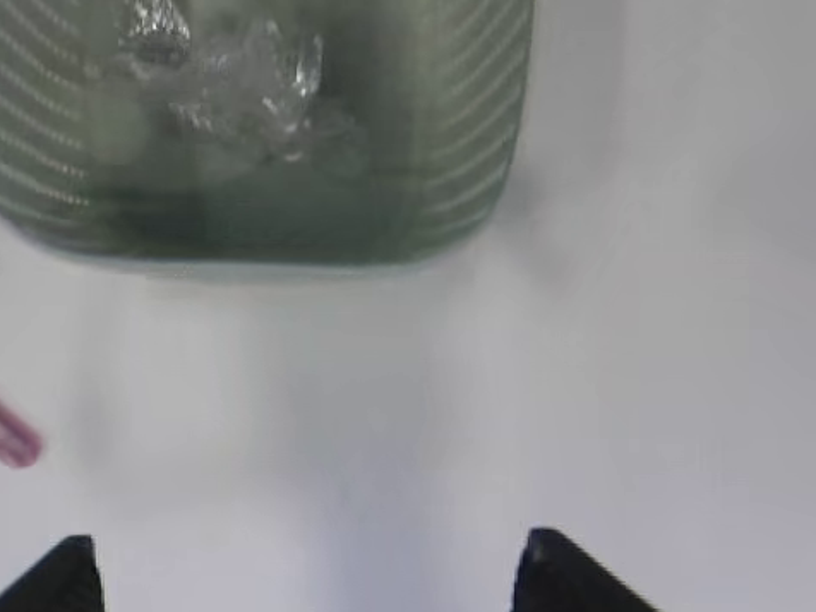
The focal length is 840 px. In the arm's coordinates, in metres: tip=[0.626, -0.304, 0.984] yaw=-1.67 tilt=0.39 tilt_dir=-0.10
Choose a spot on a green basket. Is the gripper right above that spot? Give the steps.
Green basket: pixel (448, 172)
Where the gripper would land: (295, 430)
Gap right in the image ≈ 0.051 m
Gap up in the image ≈ 0.090 m
Image right, in the arm's axes = (cos(yaw), sin(yaw)) = (cos(-1.67), sin(-1.67)) = (-0.099, -0.995)
Image up, in the arm's axes = (-sin(yaw), cos(yaw)) = (0.995, -0.099)
Move = gap right · image right + gap up · image up = 0.051 · (-0.099, -0.995) + 0.090 · (0.995, -0.099) = (0.085, -0.060) m
Target = tip + move = (0.626, -0.304) + (0.085, -0.060) = (0.711, -0.364) m
Length of the move = √(0.085² + (-0.060)²) = 0.104 m
Lined up (within 0.02 m)? 0.104 ≥ 0.02, so no
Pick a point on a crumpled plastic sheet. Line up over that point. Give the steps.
Crumpled plastic sheet: pixel (215, 71)
Where the gripper would land: (295, 430)
Gap right in the image ≈ -0.029 m
Gap up in the image ≈ 0.133 m
Image right, in the arm's axes = (cos(yaw), sin(yaw)) = (cos(-1.67), sin(-1.67)) = (-0.099, -0.995)
Image up, in the arm's axes = (-sin(yaw), cos(yaw)) = (0.995, -0.099)
Move = gap right · image right + gap up · image up = -0.029 · (-0.099, -0.995) + 0.133 · (0.995, -0.099) = (0.135, 0.016) m
Target = tip + move = (0.626, -0.304) + (0.135, 0.016) = (0.761, -0.288) m
Length of the move = √(0.135² + 0.016²) = 0.136 m
Lined up before the move (within 0.02 m)? 0.136 ≥ 0.02, so no
